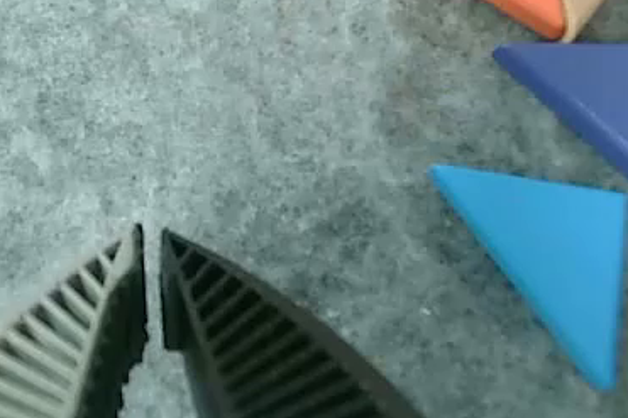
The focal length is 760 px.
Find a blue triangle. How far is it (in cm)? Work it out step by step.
Position in the image: (547, 249)
Opposite edges: (514, 284), (627, 196)
Apparent size = sqrt((627 - 514)**2 + (284 - 196)**2) = 143 px
Real size ~ 2.4 cm
Distance from the camera = focal length * real size / apparent size = 760 * 2.4 / 143 = 12.8 cm
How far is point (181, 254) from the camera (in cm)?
12.7
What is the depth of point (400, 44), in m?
0.151
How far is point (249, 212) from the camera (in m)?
0.148
